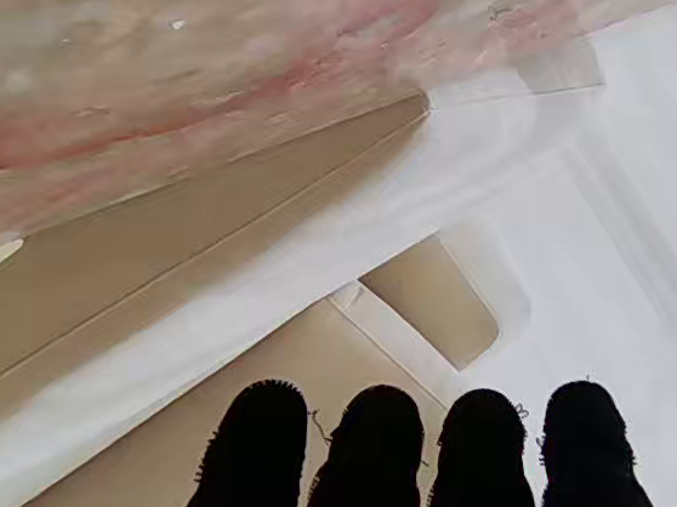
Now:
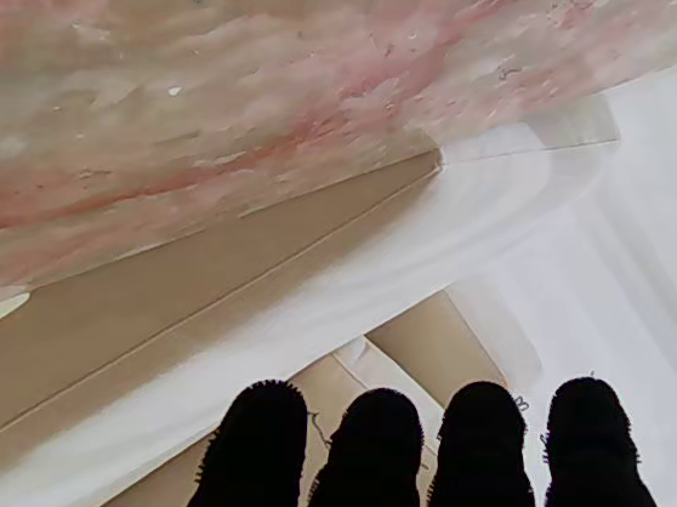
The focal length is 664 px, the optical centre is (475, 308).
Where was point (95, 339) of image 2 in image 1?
[91, 284]
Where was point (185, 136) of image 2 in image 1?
[184, 73]
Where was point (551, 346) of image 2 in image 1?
[539, 287]
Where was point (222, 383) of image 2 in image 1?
[221, 327]
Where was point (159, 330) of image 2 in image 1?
[155, 275]
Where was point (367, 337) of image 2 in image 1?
[360, 281]
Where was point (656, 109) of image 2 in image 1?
[641, 53]
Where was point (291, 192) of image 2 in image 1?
[281, 136]
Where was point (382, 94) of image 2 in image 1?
[376, 32]
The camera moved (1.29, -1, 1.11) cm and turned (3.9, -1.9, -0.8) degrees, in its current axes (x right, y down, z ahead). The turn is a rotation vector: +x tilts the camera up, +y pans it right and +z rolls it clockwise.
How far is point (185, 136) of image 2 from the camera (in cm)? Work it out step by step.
In image 1: (184, 73)
Lens distortion: small
Corrected for the turn = (184, 73) rotated by (-3.9, 1.9, 0.8) degrees = (219, 122)
Shift in x = 219 - 185 = 34 px
Pixels from centre = 219 - 475 = -256 px
Depth = (focal length * move right - pixels from centre * move ahead) / shift = (664 * 1.29 - (-256) * 1.11) / 34 = (856.56 - (-284.16)) / 34 = 1140.72 / 34 = 33.6 cm
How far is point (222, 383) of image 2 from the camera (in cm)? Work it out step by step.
In image 1: (221, 327)
Lens distortion: small
Corrected for the turn = (221, 327) rotated by (-3.9, 1.9, 0.8) degrees = (244, 369)
Shift in x = 244 - 222 = 22 px
Pixels from centre = 244 - 475 = -231 px
Depth = (focal length * move right - pixels from centre * move ahead) / shift = (664 * 1.29 - (-231) * 1.11) / 22 = (856.56 - (-256.41)) / 22 = 1112.97 / 22 = 50.6 cm
